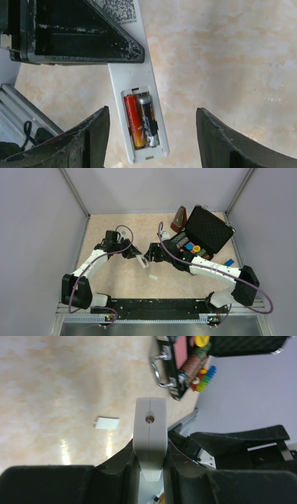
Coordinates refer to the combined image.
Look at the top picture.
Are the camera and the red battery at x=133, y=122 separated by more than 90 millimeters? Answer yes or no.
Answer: yes
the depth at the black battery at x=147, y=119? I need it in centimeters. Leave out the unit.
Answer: 19.0
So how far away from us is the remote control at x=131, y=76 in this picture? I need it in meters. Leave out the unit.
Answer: 0.189
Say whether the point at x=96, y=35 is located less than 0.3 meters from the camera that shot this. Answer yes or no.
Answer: yes
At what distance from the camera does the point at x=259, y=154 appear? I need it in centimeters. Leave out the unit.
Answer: 7.7
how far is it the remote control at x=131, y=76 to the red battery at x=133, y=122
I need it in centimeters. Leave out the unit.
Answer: 3.6
